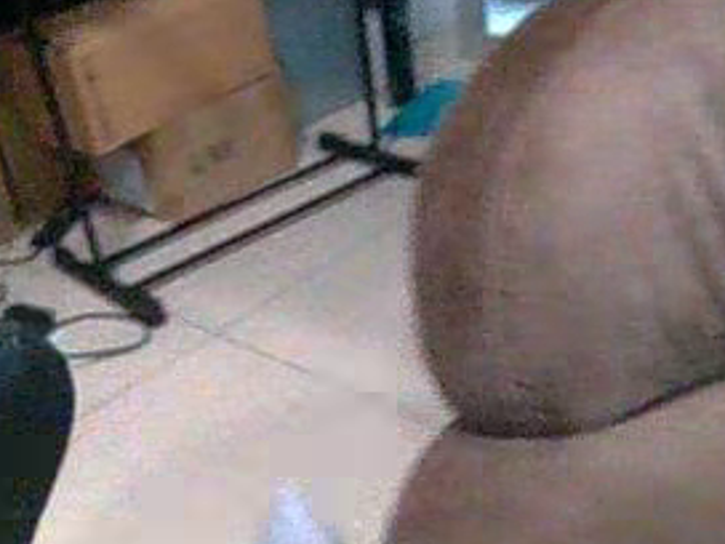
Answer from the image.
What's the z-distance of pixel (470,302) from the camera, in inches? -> 30.8 in.
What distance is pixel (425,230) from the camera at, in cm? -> 80.0 cm.
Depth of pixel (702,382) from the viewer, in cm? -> 85.8 cm.
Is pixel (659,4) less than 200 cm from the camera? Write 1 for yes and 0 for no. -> 1
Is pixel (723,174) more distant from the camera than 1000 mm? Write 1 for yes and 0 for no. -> 0
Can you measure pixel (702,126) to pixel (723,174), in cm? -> 3.9 cm.
